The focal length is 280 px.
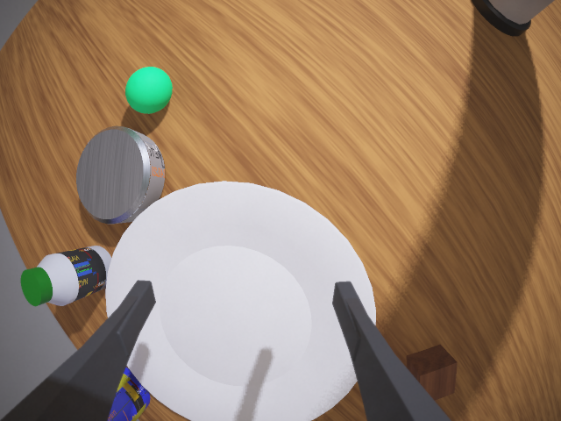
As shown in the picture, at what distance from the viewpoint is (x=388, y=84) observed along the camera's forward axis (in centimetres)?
21.8

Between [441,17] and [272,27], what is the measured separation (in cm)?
18.2

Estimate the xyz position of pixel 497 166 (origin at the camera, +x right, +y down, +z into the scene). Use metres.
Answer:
(0.211, -0.042, 0.212)

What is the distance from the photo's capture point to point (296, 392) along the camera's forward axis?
0.716 feet

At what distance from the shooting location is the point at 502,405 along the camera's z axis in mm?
213

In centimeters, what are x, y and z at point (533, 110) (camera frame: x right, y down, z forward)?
(28.3, -10.9, 20.6)

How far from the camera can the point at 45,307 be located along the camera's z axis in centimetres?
125.0

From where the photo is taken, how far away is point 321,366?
217mm

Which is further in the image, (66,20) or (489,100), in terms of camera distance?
(66,20)

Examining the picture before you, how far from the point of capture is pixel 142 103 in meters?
0.20

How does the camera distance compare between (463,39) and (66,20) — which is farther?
(66,20)

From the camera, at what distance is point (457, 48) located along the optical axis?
21.1cm

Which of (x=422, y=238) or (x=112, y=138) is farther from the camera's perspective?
(x=422, y=238)

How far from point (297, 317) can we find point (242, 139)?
6.17 inches

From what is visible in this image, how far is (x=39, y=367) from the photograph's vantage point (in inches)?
50.43

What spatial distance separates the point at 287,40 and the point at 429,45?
0.14m

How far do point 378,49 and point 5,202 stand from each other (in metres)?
0.49
